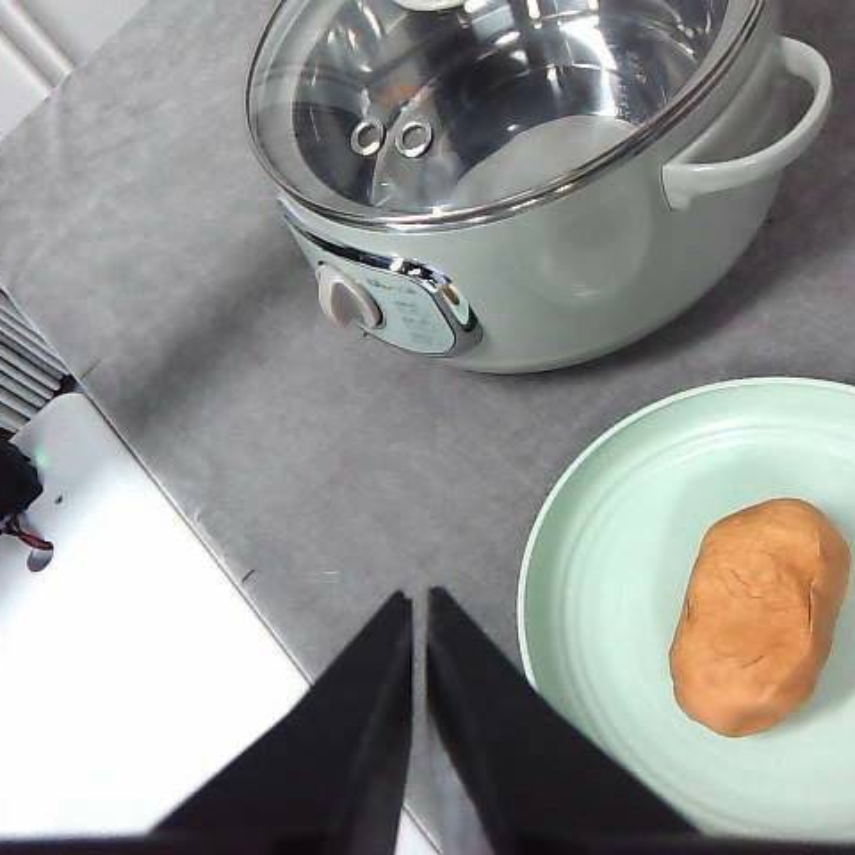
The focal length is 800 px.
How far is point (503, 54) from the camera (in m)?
0.451
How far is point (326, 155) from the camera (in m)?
0.418
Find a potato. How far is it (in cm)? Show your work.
Pixel: (766, 588)
Edge pixels: (726, 735), (791, 500)
Span in pixels = sqrt((791 - 726)^2 + (735 - 500)^2) = 244 px
Actual span ≈ 9.0 cm
Depth = focal length * actual span / span in pixels = 800 * 9.0 / 244 = 29.5 cm
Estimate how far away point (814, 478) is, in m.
0.348
